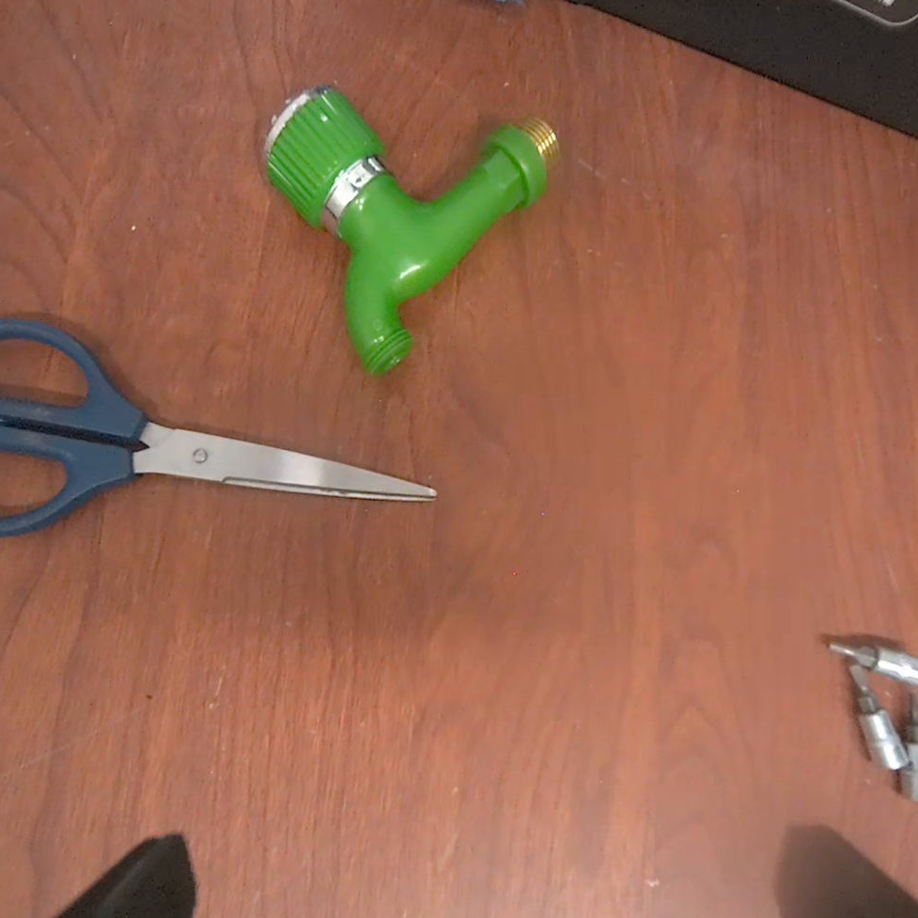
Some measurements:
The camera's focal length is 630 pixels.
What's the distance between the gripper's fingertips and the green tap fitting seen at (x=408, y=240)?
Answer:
About 18.1 cm
